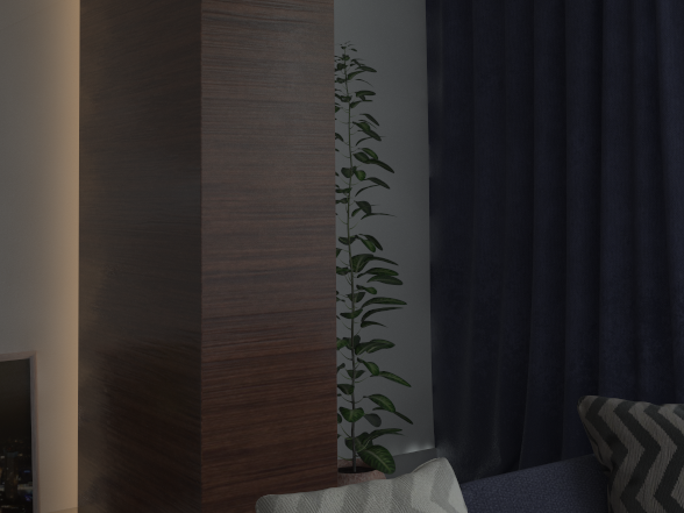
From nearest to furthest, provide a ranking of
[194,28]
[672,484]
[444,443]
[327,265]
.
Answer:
[672,484], [194,28], [327,265], [444,443]

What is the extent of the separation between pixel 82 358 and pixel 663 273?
2.12 meters

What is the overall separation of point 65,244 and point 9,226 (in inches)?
8.6

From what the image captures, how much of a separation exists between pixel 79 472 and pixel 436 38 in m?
2.36

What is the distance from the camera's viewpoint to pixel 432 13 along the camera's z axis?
465 centimetres

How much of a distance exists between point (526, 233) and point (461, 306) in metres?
0.55

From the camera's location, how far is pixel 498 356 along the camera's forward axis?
4.36 m

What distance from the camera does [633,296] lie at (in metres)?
3.75

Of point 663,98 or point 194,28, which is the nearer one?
point 194,28

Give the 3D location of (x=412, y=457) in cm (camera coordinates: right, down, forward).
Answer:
(32, 89, 471)

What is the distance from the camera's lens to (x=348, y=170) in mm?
3982

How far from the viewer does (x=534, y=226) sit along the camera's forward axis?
13.4ft

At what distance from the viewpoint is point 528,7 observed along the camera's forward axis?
4.13m

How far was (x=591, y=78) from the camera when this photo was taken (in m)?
3.84

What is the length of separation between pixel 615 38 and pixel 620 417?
5.58ft

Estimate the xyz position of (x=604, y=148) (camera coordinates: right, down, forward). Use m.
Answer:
(0.97, -0.40, 3.75)

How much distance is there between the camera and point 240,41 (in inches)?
118

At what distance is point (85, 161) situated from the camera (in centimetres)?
377

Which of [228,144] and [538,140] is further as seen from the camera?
[538,140]

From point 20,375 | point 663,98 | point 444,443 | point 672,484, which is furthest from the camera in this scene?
point 444,443

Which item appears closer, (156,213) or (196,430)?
(196,430)

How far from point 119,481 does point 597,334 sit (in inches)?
71.3

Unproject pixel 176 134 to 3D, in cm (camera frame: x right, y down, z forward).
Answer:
(-50, -37, 310)
